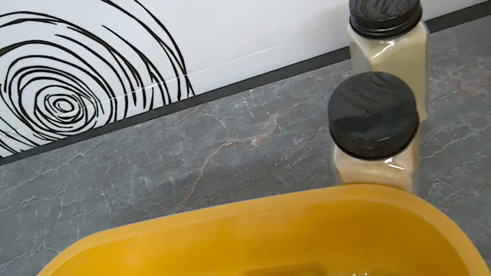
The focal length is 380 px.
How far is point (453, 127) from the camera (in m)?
0.279
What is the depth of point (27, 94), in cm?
41.3
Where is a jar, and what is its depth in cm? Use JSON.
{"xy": [370, 103], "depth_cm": 18.3}
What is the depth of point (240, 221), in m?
0.206
